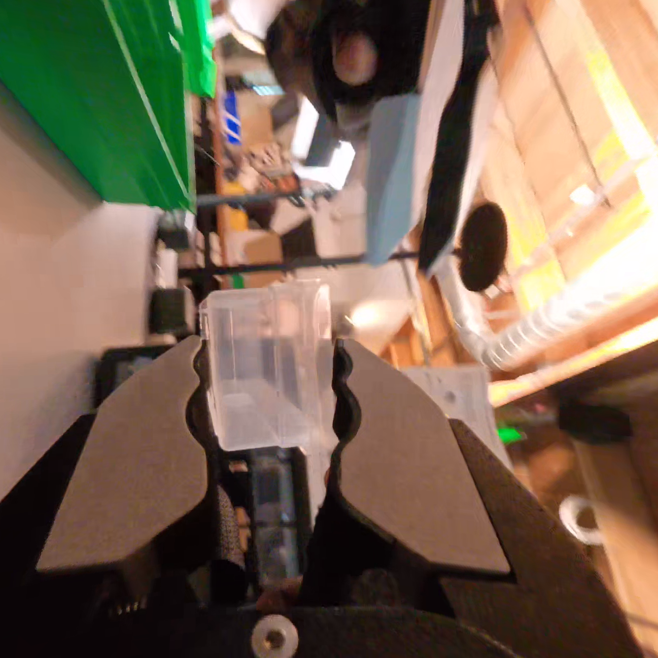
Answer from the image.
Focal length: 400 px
Which one is closer up, the surface at (270, 174) or the surface at (75, 24)? the surface at (75, 24)
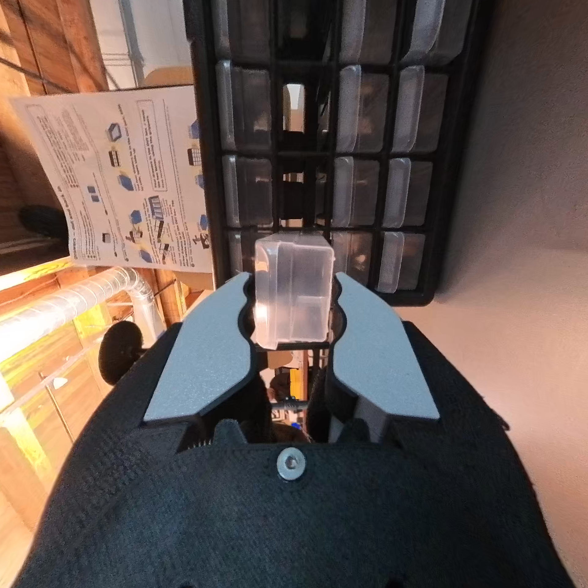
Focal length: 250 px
Which one is closer up, the surface at (442, 203) or the surface at (142, 28)? the surface at (442, 203)
